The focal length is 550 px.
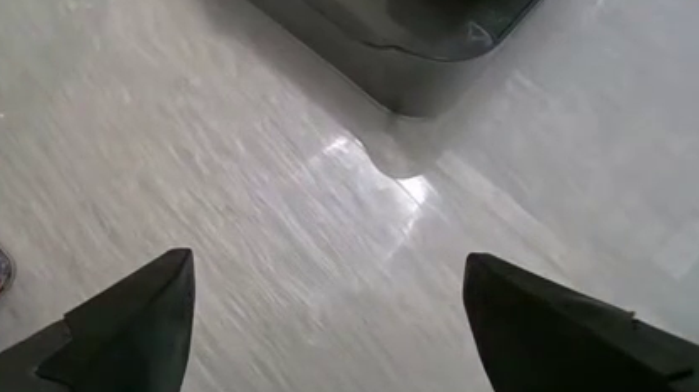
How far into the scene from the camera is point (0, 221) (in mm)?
263

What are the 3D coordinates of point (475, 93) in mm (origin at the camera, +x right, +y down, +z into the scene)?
(62, -52, 280)

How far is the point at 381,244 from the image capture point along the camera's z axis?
0.263m

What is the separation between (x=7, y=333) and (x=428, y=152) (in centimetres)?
22.7

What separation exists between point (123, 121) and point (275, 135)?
8.2 centimetres

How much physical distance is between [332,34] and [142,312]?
0.610 feet

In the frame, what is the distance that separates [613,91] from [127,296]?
0.267m

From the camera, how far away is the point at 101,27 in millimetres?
287

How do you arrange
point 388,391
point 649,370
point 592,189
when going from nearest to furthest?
1. point 649,370
2. point 388,391
3. point 592,189

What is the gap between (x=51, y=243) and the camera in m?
0.261

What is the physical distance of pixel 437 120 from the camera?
27.7cm

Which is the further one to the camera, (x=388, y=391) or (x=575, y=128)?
(x=575, y=128)

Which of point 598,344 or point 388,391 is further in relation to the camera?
point 388,391

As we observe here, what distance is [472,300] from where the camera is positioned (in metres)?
0.107

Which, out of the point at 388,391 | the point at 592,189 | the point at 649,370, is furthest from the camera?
the point at 592,189

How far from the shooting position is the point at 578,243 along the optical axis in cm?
26.5

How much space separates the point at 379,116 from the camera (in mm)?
277

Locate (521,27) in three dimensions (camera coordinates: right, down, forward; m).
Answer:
(0.087, -0.087, 0.288)

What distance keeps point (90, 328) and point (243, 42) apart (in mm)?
241

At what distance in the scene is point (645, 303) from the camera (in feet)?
0.850

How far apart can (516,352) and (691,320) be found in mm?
209

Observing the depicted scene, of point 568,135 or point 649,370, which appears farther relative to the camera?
point 568,135

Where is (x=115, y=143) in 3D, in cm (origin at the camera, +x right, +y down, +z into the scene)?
(-12.3, -2.7, 27.3)
